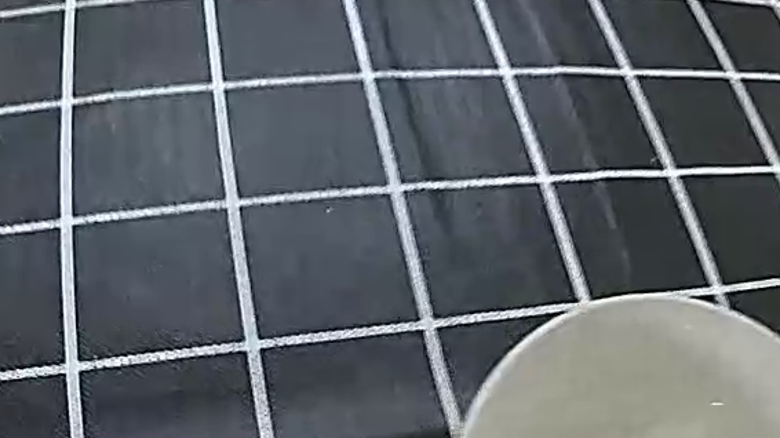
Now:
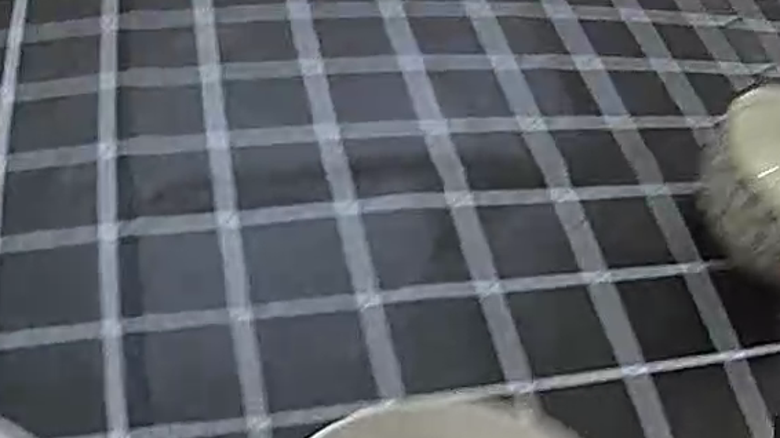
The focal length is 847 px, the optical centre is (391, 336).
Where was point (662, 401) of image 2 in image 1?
out of view
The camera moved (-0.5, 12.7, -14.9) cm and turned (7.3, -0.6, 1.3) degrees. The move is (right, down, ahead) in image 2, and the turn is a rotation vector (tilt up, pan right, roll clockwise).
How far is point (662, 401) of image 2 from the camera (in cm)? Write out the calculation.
Match in image 1: out of view, so can't triangulate
Depth by eye ≈ 33.2 cm
